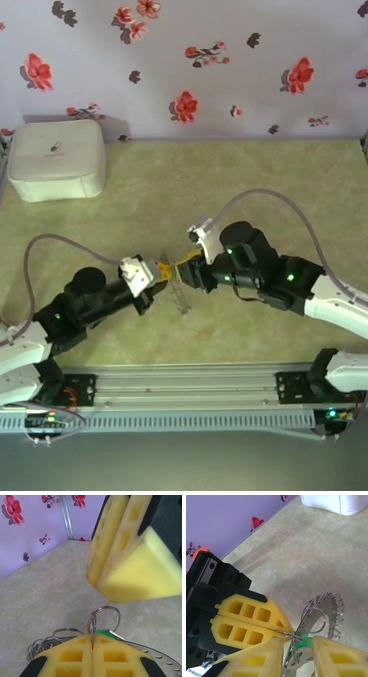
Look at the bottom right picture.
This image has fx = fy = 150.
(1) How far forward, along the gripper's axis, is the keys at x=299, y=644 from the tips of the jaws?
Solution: Approx. 2.3 centimetres.
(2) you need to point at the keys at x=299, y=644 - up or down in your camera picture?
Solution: Down.
